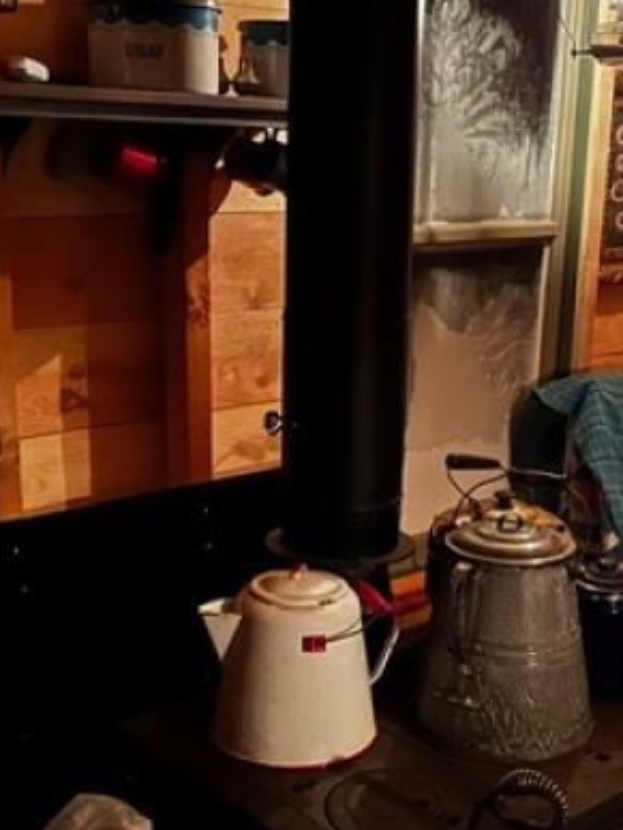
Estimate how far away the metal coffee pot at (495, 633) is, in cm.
153.7
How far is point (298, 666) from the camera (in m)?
1.479
